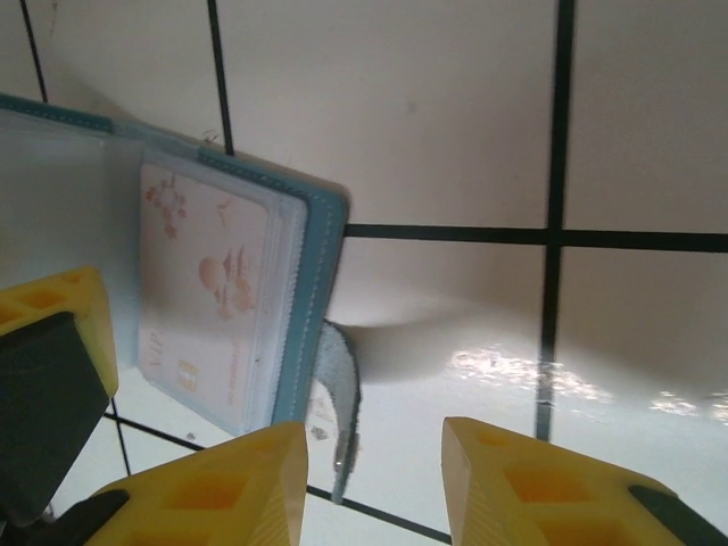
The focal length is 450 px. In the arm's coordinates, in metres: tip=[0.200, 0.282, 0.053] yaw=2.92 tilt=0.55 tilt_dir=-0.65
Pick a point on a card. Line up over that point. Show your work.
Card: pixel (203, 233)
Going straight down, the gripper lands at: (445, 365)
Gap right in the image: about -0.082 m
Gap up in the image: about 0.035 m
Image right, in the arm's axes = (cos(yaw), sin(yaw)) = (cos(2.92), sin(2.92)) = (-0.976, 0.220)
Image up, in the arm's axes = (-sin(yaw), cos(yaw)) = (-0.220, -0.976)
Move = gap right * image right + gap up * image up = -0.082 * (-0.976, 0.220) + 0.035 * (-0.220, -0.976) = (0.072, -0.052) m
Goal = tip + move = (0.200, 0.282) + (0.072, -0.052) = (0.272, 0.230) m
Distance to move = sqrt(0.072^2 + (-0.052)^2) = 0.089 m
Lined up before moving (within 0.02 m)? 0.089 >= 0.02, so no
